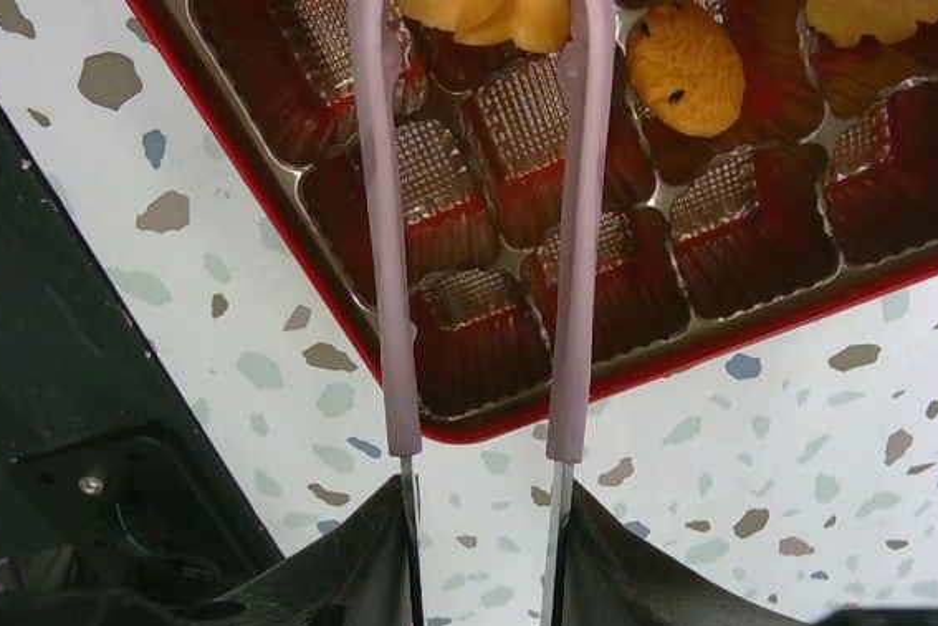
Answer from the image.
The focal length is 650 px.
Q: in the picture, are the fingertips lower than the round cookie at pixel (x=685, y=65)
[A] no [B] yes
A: [B] yes
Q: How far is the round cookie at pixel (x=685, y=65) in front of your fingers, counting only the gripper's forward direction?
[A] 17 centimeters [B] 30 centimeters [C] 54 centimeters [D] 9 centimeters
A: [D] 9 centimeters
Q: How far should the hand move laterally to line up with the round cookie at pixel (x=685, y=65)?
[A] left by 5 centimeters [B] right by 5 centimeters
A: [B] right by 5 centimeters
